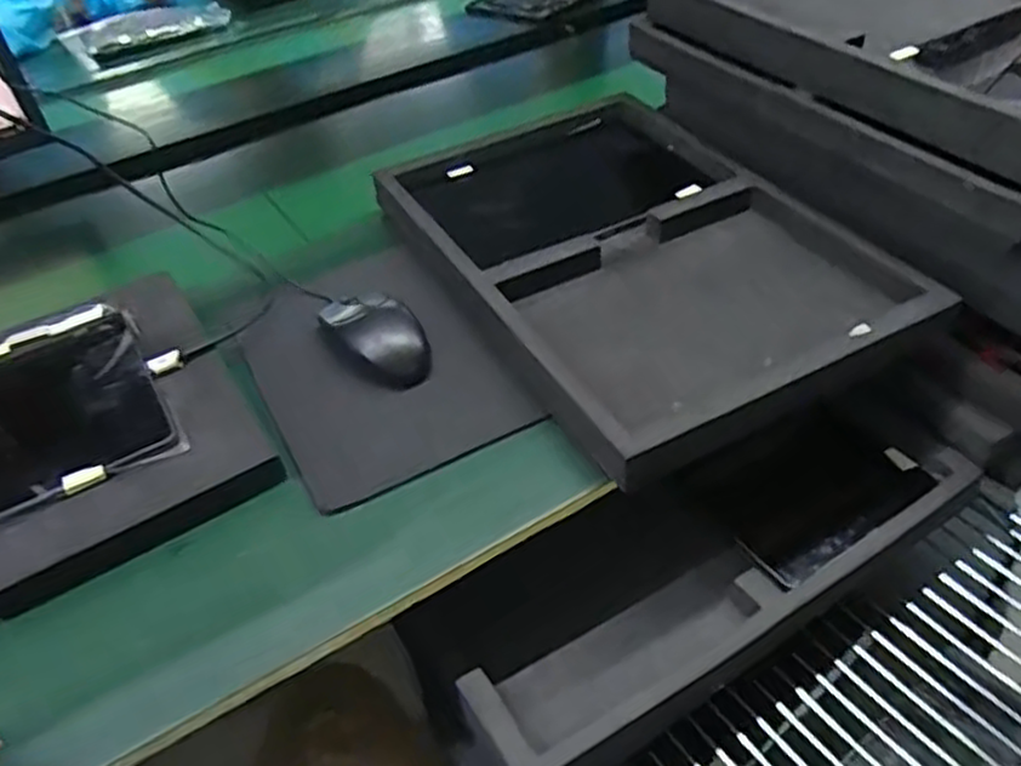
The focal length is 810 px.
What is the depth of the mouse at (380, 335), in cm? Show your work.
Edges: (330, 302), (423, 381)
Physical size ~ 9.4 cm
Apparent size = sqrt((423 - 330)**2 + (381 - 302)**2) = 122 px
Distance from the camera = focal length * physical size / apparent size = 810 * 9.4 / 122 = 62.4 cm
